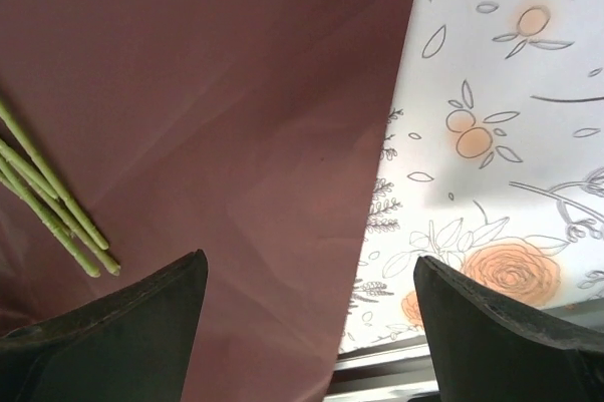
- distance from fingertips to the rose seen at (511, 268)?
- Roughly 3.5 inches.
